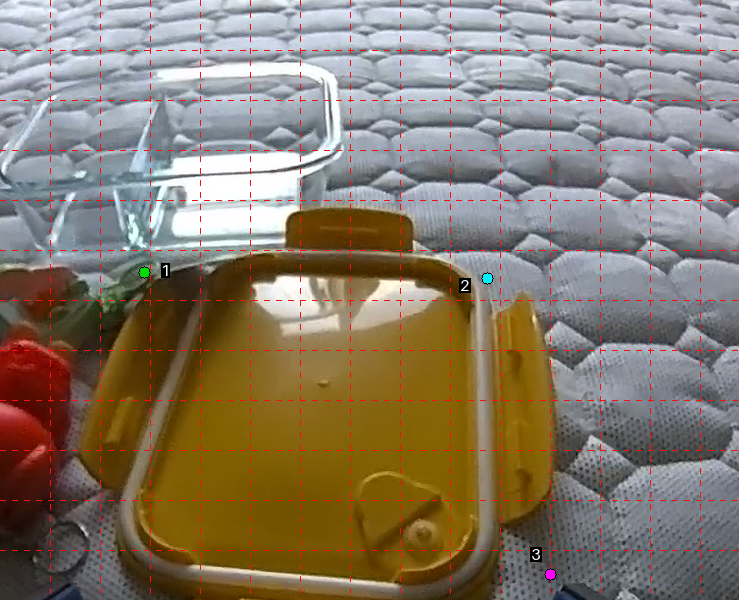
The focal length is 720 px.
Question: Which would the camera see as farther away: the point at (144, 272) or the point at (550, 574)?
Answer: the point at (144, 272)

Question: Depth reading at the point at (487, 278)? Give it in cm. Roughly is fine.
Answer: ~37 centimeters

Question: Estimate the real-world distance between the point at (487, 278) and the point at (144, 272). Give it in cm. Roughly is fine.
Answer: ~17 centimeters

